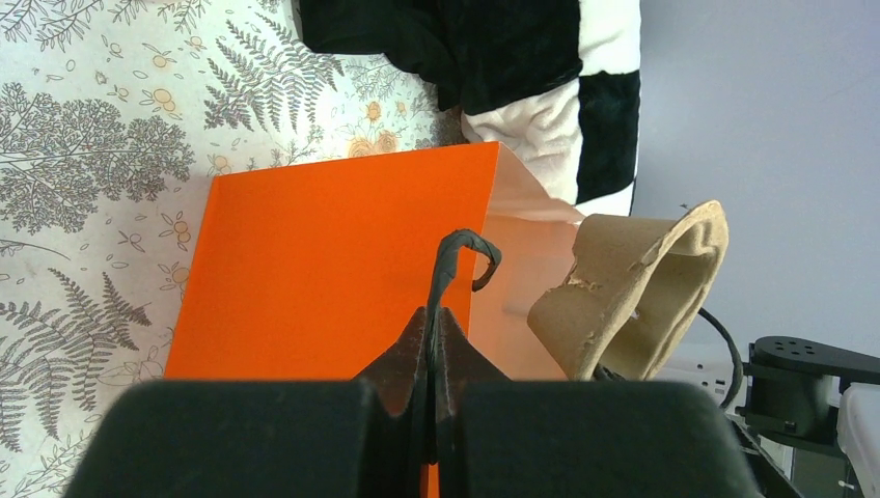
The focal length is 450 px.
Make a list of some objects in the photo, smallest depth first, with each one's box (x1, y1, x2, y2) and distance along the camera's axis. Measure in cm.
- orange folder: [166, 142, 579, 380], 24.5 cm
- black and white blanket: [300, 0, 640, 215], 47.3 cm

